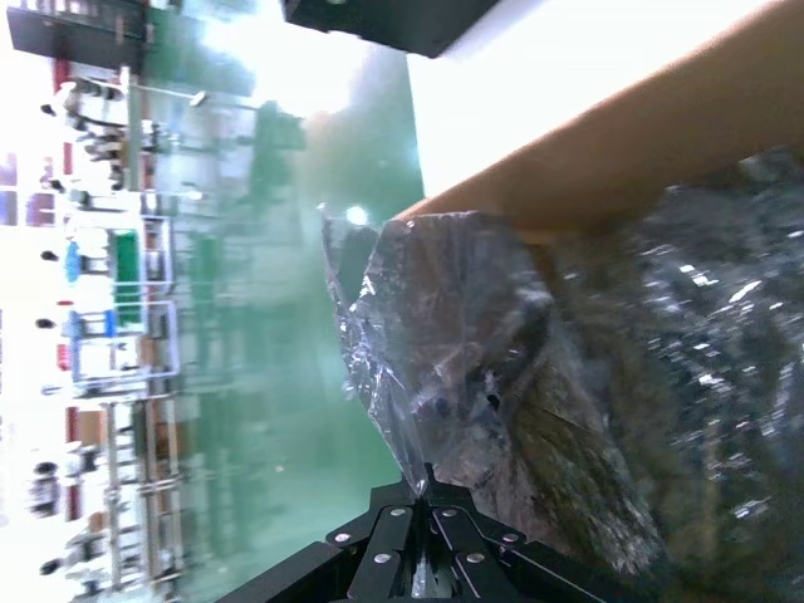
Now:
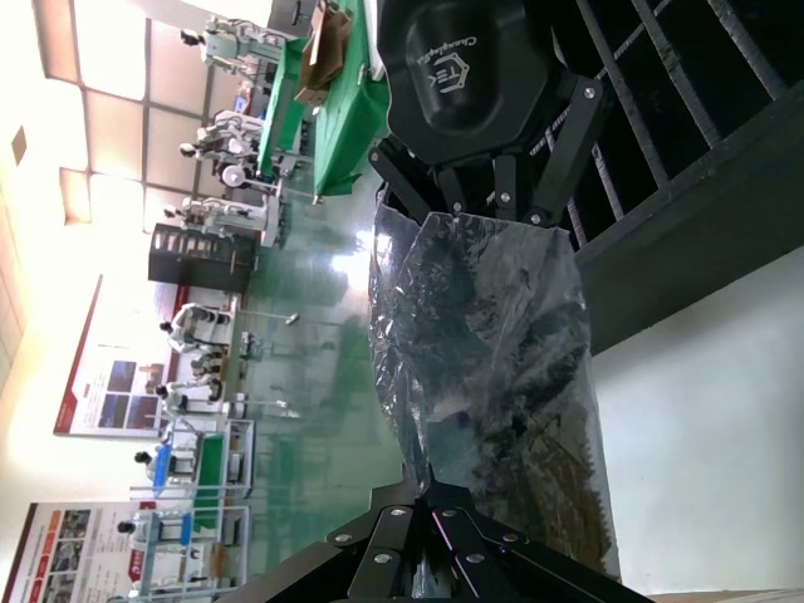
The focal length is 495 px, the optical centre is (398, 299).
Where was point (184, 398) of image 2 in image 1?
[85, 194]
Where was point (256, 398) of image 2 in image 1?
[169, 195]
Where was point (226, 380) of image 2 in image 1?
[129, 166]
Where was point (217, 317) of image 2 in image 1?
[107, 91]
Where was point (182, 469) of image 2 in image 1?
[96, 267]
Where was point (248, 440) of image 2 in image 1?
[164, 237]
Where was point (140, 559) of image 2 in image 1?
[67, 353]
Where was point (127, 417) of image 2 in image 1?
[22, 214]
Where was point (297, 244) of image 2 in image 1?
[198, 8]
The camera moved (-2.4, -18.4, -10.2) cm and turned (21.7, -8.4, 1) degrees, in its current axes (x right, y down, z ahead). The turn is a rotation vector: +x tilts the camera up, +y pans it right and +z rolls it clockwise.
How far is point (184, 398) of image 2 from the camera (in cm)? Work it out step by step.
Match in image 1: (85, 194)
Lens distortion: small
With the camera's turn undone = (85, 194) rotated by (-21.7, 8.4, -1) degrees = (180, 389)
Disparity in y = 389 − 398 = -9 px, too small to triangulate
Depth by eye ≈ 712.8 cm
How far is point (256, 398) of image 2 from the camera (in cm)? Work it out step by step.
Match in image 1: (169, 195)
Lens distortion: small
With the camera's turn undone = (169, 195) rotated by (-21.7, 8.4, -1) degrees = (254, 389)
Disparity in y = 389 − 398 = -9 px, too small to triangulate
Depth by eye ≈ 698.3 cm
